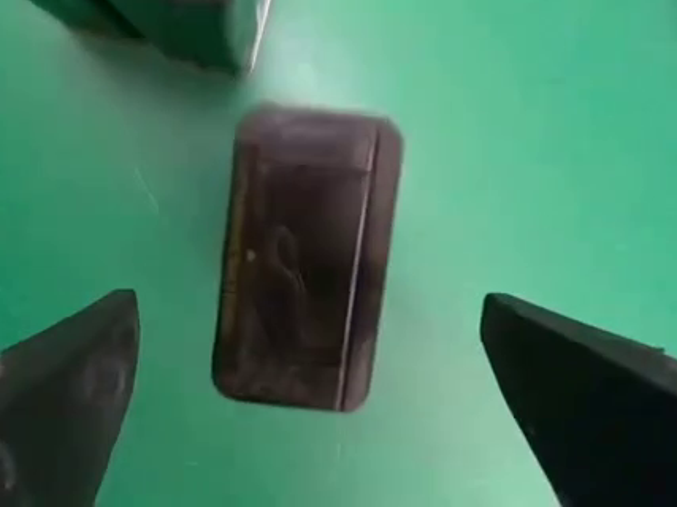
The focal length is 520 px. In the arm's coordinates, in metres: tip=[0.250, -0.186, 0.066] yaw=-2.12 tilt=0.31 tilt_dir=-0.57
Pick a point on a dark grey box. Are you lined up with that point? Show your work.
Dark grey box: at (306, 259)
Going straight down, the gripper lands at: (316, 312)
Error right in the image ≈ -0.003 m
Error up in the image ≈ 0.013 m
Image right, in the arm's axes = (cos(yaw), sin(yaw)) = (cos(-2.12), sin(-2.12)) = (-0.522, -0.853)
Image up, in the arm's axes = (-sin(yaw), cos(yaw)) = (0.853, -0.522)
Move = error right · image right + error up · image up = -0.003 · (-0.522, -0.853) + 0.013 · (0.853, -0.522) = (0.013, -0.004) m
Goal = tip + move = (0.250, -0.186) + (0.013, -0.004) = (0.263, -0.190) m
Distance to move = √(0.013² + (-0.004)²) = 0.014 m
Lined up (within 0.02 m)? 0.014 < 0.02, so yes
